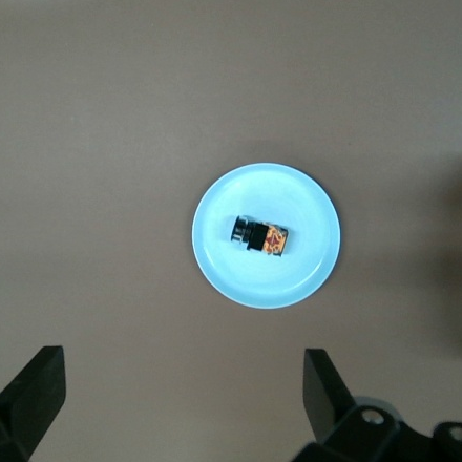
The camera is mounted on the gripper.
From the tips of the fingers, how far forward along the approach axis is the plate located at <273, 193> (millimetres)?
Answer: 360 mm
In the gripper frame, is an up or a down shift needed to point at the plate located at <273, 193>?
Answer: up
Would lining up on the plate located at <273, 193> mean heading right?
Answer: yes
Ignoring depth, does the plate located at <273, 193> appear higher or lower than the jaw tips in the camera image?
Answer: higher
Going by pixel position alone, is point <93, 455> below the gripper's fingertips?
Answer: yes
